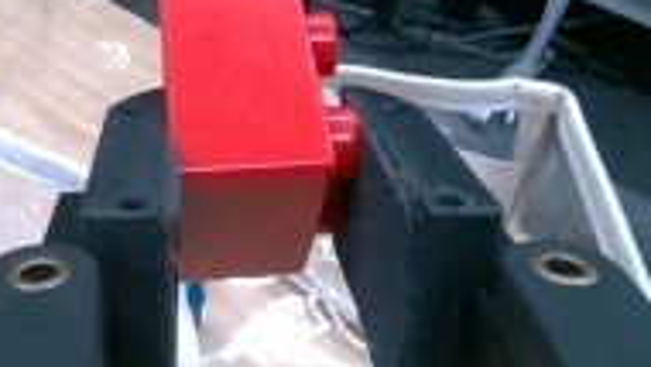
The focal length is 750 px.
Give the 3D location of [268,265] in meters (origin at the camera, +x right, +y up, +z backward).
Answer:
(-0.008, -0.012, -0.110)

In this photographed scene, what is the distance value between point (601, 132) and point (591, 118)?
5.2cm

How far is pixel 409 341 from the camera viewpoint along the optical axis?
0.083 meters

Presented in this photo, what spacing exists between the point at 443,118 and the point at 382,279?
0.570 feet

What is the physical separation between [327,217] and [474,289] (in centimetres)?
3.0

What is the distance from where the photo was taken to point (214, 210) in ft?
0.313

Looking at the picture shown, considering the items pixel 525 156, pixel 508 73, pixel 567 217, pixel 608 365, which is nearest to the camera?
pixel 608 365

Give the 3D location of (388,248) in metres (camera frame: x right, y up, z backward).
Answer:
(0.007, -0.007, -0.086)

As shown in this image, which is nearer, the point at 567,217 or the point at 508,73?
the point at 567,217

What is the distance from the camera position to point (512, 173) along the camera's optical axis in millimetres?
276

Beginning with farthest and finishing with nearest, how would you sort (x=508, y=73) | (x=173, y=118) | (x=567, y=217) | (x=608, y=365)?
1. (x=508, y=73)
2. (x=567, y=217)
3. (x=173, y=118)
4. (x=608, y=365)

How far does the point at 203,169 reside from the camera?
91mm

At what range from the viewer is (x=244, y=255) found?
0.348ft

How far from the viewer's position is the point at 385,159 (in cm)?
8.8

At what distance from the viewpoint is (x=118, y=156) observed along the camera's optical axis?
0.273ft

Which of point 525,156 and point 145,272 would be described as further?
point 525,156

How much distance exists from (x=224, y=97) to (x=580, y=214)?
0.165 m

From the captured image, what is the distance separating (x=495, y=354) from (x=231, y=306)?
1.122ft

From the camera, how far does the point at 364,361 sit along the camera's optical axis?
411 mm

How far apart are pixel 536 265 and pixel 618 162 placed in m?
1.916

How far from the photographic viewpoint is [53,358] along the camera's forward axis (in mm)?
57

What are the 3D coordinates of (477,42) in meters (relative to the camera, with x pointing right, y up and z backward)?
(0.414, 0.391, -2.124)

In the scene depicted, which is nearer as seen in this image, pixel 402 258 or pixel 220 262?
pixel 402 258
